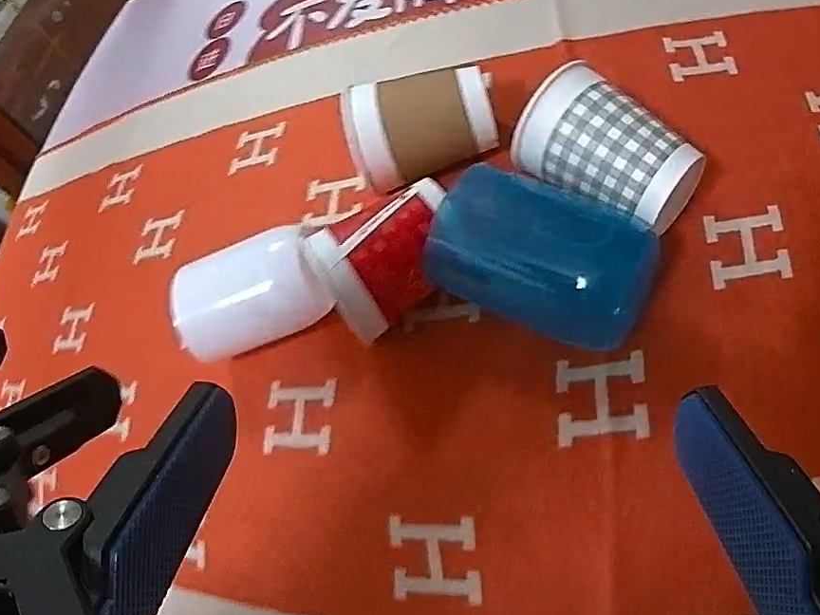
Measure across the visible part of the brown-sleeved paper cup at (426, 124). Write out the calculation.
Actual size ≈ 8.9 cm
Edges: (348, 144), (492, 108)
Size in the image = √((492 − 348)² + (144 − 108)²) = 148 px
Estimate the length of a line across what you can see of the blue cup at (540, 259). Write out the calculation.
Actual size ≈ 6.8 cm
Edges: (514, 321), (569, 193)
Size in the image = √((569 − 514)² + (321 − 193)²) = 139 px
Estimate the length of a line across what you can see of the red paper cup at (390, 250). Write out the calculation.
Actual size ≈ 5.6 cm
Edges: (367, 210), (419, 301)
Size in the image = √((419 − 367)² + (301 − 210)²) = 105 px
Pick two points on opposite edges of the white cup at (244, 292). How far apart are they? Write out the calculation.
Actual size ≈ 6.3 cm
Edges: (226, 248), (266, 343)
Size in the image = √((266 − 226)² + (343 − 248)²) = 103 px
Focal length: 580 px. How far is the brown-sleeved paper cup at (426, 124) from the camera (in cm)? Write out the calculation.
Distance from the camera = focal length × actual size ÷ size in the image = 580 × 8.9 ÷ 148 = 34.9 cm
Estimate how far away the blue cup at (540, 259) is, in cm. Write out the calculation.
Distance from the camera = focal length × actual size ÷ size in the image = 580 × 6.8 ÷ 139 = 28.4 cm
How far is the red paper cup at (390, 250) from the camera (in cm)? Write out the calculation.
Distance from the camera = focal length × actual size ÷ size in the image = 580 × 5.6 ÷ 105 = 30.9 cm
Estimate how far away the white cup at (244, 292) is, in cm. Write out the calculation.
Distance from the camera = focal length × actual size ÷ size in the image = 580 × 6.3 ÷ 103 = 35.5 cm
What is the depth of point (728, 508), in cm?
8.9
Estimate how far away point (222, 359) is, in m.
0.369
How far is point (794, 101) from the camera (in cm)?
32.6
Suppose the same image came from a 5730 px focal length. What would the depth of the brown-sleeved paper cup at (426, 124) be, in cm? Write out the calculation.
Distance from the camera = focal length × actual size ÷ size in the image = 5730 × 8.9 ÷ 148 = 344.6 cm
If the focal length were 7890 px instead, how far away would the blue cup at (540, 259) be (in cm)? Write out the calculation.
Distance from the camera = focal length × actual size ÷ size in the image = 7890 × 6.8 ÷ 139 = 386.0 cm
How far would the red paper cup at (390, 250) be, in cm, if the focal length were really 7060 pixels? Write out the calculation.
Distance from the camera = focal length × actual size ÷ size in the image = 7060 × 5.6 ÷ 105 = 376.5 cm
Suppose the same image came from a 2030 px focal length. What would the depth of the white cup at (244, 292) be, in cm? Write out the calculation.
Distance from the camera = focal length × actual size ÷ size in the image = 2030 × 6.3 ÷ 103 = 124.2 cm
